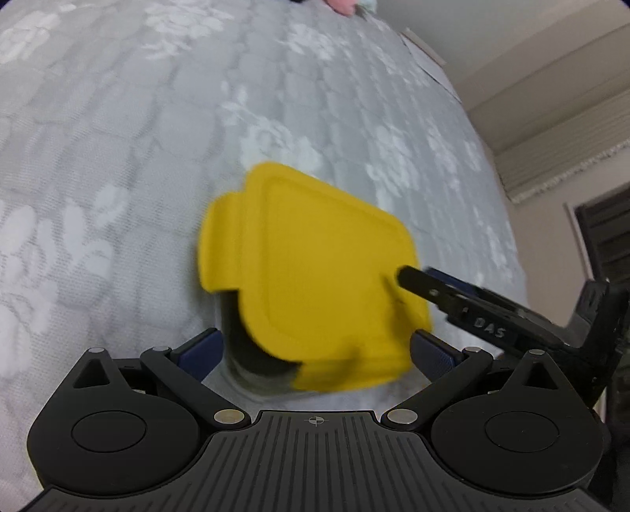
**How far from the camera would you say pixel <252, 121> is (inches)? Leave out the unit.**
12

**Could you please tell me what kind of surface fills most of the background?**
Grey quilted fabric with a floral pattern

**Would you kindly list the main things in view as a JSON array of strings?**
["container with a yellow lid", "grey floral quilted fabric", "black robot gripper"]

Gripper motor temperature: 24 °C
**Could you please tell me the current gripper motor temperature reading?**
The gripper motor temperature reading is 24 °C.

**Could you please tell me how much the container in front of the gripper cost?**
I'm afraid I can't tell its price from the photo.

